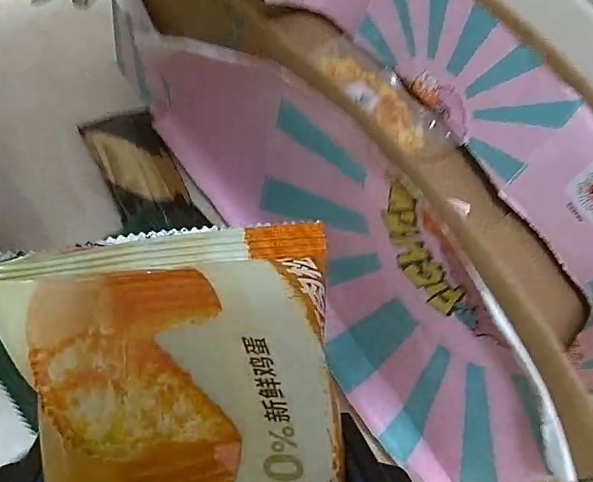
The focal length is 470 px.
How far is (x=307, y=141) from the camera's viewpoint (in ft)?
0.492

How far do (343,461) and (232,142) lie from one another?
0.443 feet

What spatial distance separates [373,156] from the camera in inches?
5.13

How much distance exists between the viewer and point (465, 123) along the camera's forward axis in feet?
0.912

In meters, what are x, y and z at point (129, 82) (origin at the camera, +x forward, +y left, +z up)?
(0.260, 0.097, 0.100)

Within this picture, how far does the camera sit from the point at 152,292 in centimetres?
9.5

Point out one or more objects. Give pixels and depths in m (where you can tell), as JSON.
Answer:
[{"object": "chiffon cake packet", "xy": [180, 439], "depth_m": 0.079}, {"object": "clear-wrapped snack", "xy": [379, 90]}]

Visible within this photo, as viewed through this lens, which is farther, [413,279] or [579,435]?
[413,279]

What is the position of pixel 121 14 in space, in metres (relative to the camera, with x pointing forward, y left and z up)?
(0.226, 0.090, 0.131)

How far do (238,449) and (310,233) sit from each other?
7.4 centimetres

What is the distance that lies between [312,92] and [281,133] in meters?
0.026

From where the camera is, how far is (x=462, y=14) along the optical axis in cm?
24.7

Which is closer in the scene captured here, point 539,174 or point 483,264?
point 483,264

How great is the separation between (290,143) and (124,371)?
0.332ft

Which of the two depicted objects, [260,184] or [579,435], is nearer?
[579,435]

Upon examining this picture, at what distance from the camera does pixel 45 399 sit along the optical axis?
0.246 ft

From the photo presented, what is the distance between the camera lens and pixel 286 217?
186 millimetres

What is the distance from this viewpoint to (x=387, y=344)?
0.163 metres
